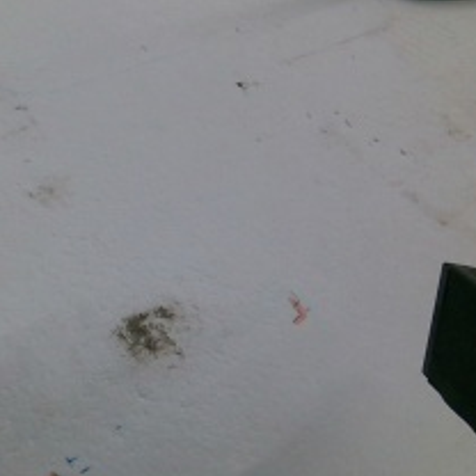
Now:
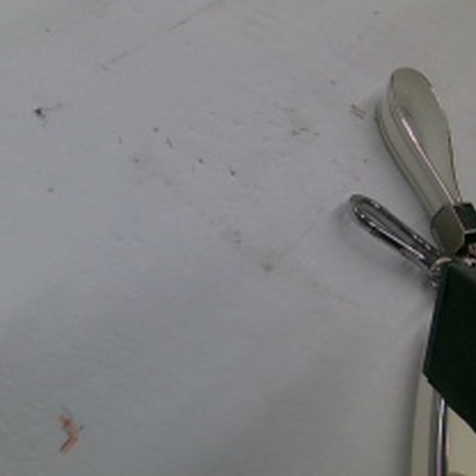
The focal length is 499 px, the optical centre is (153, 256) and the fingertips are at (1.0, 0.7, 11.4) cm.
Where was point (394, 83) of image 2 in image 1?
out of view
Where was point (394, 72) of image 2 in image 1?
out of view
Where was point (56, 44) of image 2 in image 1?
[246, 40]
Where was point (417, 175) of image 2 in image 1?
out of view
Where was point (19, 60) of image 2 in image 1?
[218, 47]
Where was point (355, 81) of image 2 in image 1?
out of view
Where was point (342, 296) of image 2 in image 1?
out of view
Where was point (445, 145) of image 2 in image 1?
out of view
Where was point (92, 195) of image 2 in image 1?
[292, 149]
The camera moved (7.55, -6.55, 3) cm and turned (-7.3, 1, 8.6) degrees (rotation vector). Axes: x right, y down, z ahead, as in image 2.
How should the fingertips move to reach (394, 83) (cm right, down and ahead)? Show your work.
In image 1: out of view, so can't triangulate
Depth ≈ 22.9 cm
Right of the camera ≈ 11.2 cm
Down from the camera ≈ -8.0 cm
From the fingertips = (right, down, depth) - fingertips = (11.2, -8.0, 22.9) - (1.0, 0.7, 11.4) = (10.2, -8.7, 11.5) cm
Between the fingers? no
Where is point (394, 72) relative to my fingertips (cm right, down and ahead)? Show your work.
In image 1: out of view, so can't triangulate
Depth ≈ 23.2 cm
Right of the camera ≈ 11.3 cm
Down from the camera ≈ -8.7 cm
From the fingertips = (right, down, depth) - fingertips = (11.3, -8.7, 23.2) - (1.0, 0.7, 11.4) = (10.3, -9.4, 11.8) cm
Between the fingers? no
